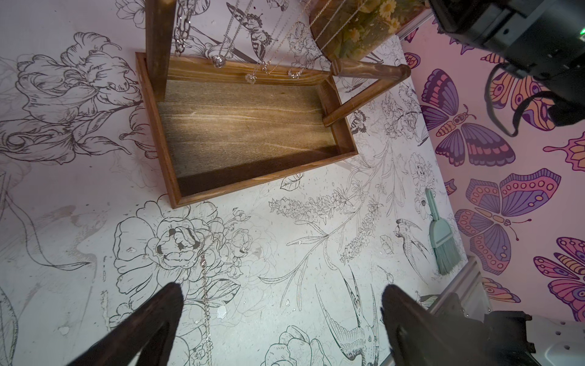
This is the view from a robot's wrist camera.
If the gripper were to line up with the jewelry display stand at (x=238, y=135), would it shift left or right?
=> Left.
How far ahead of your fingertips is the jewelry display stand, counting only the way the gripper faces (inches)?
=> 8.5 inches.
Teleop check: in the wrist view, should I jog up or down to line up with the jewelry display stand, and how far (inches)?
=> 0.4 inches up.
